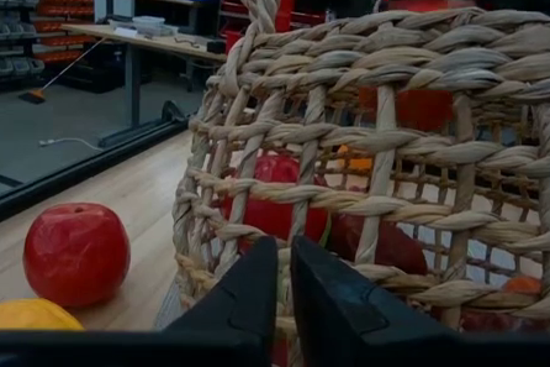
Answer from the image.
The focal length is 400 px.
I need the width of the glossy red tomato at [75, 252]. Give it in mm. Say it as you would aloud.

seventy-seven millimetres

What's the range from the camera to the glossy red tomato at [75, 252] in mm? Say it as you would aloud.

two hundred ninety-six millimetres

